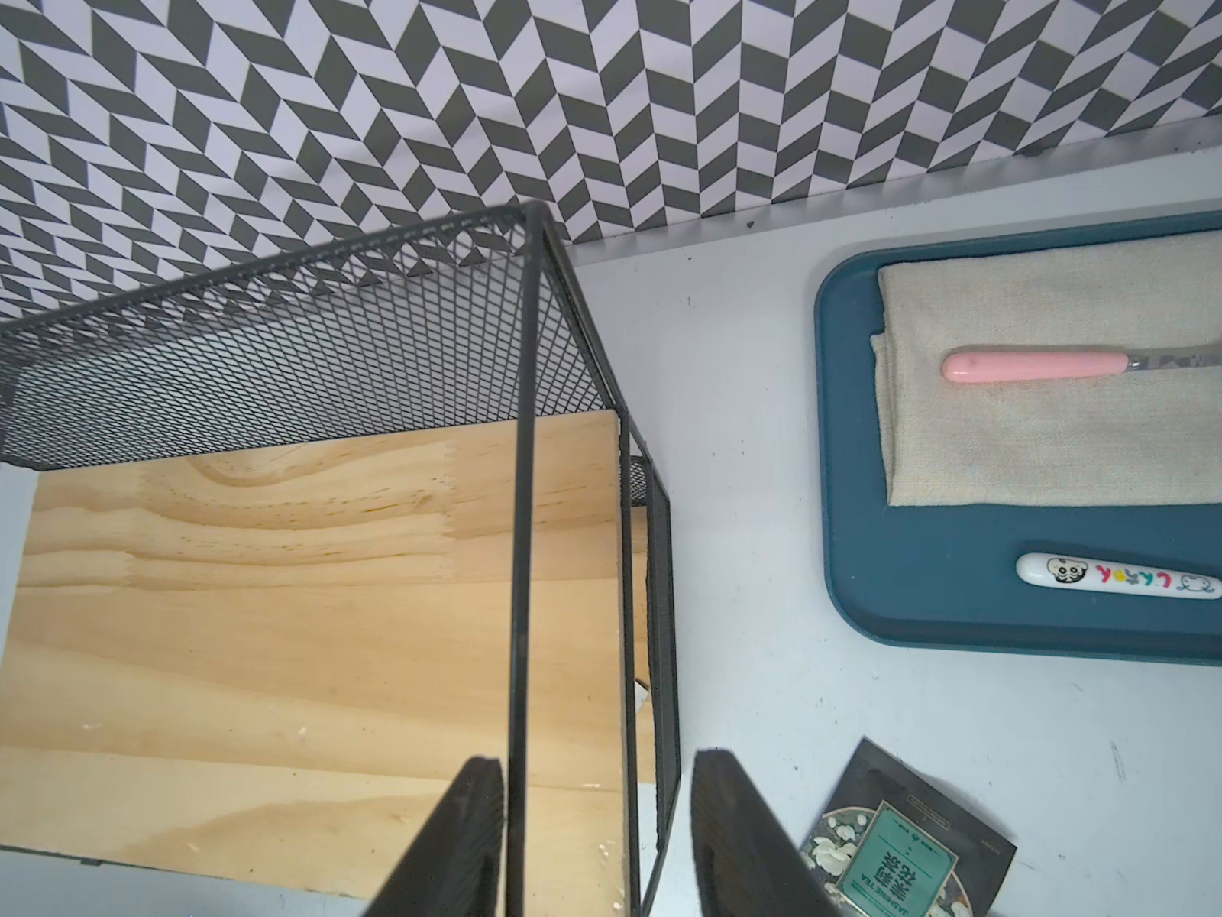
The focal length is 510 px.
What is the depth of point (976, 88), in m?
0.299
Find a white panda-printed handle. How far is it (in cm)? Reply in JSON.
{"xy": [1054, 571], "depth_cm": 27.3}
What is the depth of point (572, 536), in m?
0.180
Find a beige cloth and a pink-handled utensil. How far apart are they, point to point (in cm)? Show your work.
Beige cloth: at (1135, 437), depth: about 28.3 cm
Pink-handled utensil: at (972, 364), depth: about 30.4 cm
Gap in the image plane: about 8.4 cm
Depth gap = 30.4 - 28.3 = 2.1 cm
Distance = sqrt(gap in the image plane^2 + depth gap^2) = sqrt(8.4^2 + 2.1^2) = 8.7 cm
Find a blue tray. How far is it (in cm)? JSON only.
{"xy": [921, 565], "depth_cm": 30.0}
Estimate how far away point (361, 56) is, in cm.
27.5
